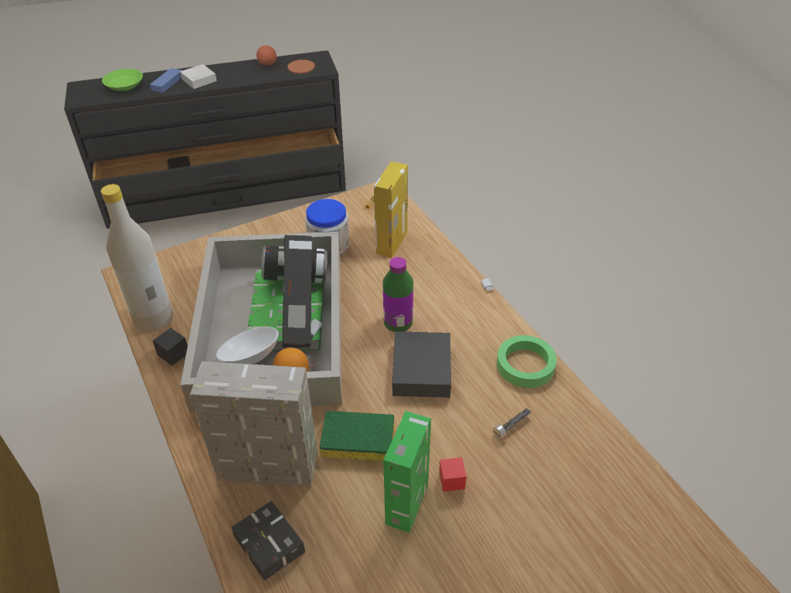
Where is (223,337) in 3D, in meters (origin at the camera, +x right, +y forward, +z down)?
(-0.321, 1.376, 0.077)

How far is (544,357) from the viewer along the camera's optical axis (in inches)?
52.51

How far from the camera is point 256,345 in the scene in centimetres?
132.4

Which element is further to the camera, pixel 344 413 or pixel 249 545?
pixel 344 413

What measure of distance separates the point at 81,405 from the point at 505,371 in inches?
52.02

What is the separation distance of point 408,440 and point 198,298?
0.546 meters

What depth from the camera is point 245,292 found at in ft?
4.806

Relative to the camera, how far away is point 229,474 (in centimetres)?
114.4

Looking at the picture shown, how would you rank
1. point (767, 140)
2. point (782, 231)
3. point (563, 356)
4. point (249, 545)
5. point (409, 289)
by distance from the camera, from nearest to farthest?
point (249, 545)
point (409, 289)
point (563, 356)
point (782, 231)
point (767, 140)

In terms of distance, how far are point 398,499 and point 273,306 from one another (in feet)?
1.655

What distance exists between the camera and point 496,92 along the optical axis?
3.305 metres

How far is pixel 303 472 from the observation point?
112.3cm

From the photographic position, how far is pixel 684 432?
6.482ft

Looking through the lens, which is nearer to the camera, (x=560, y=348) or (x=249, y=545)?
(x=249, y=545)

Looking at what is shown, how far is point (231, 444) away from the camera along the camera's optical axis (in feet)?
3.562

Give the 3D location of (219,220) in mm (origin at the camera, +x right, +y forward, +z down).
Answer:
(-632, 2648, -274)

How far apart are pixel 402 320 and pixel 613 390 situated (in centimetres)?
95.7
